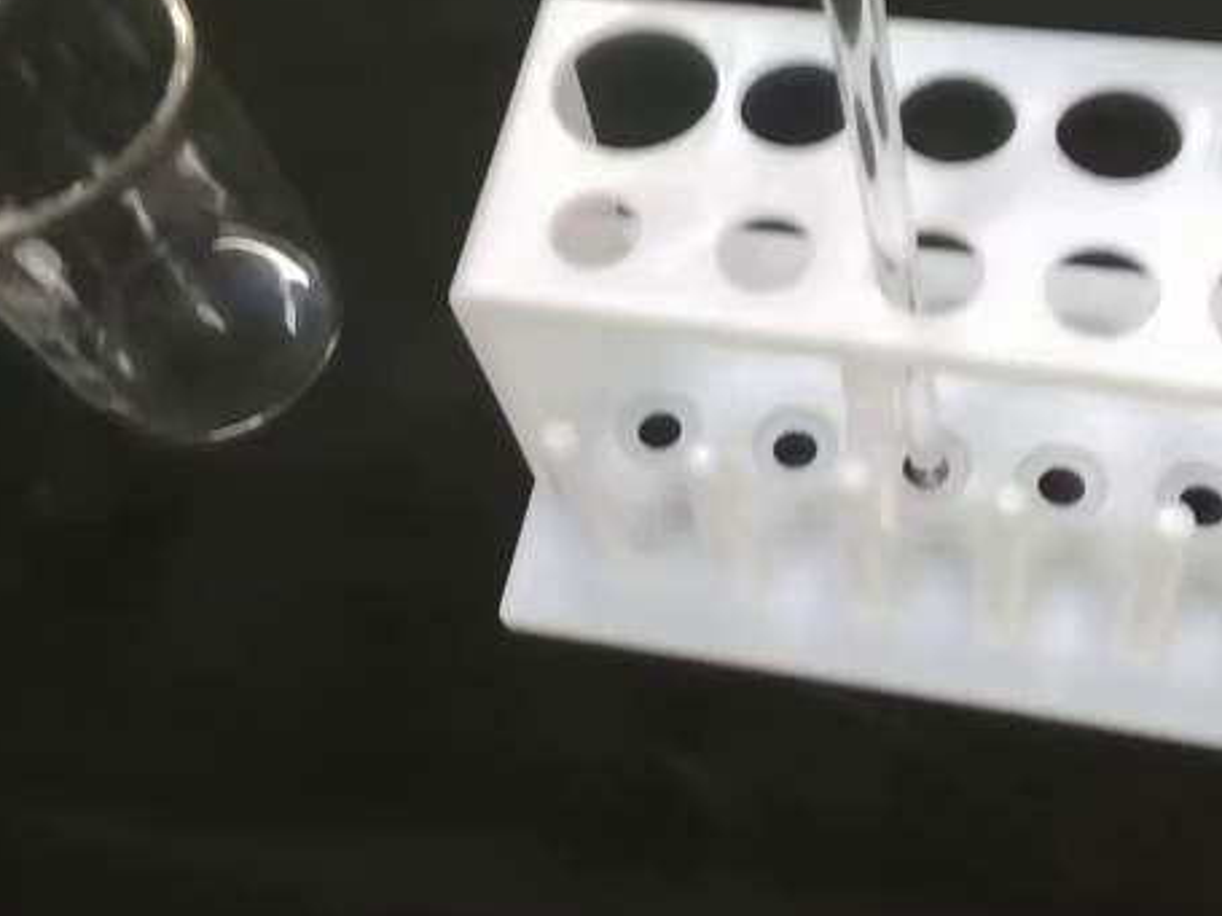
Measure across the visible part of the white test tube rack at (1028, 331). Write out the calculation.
Real size ~ 13.2 cm
Endpoints: (995, 708), (1055, 33)
Size in the image = sqrt((1055 - 995)**2 + (708 - 33)**2) = 678 px
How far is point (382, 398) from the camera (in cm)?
37.7
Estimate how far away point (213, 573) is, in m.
0.359
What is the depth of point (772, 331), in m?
0.274
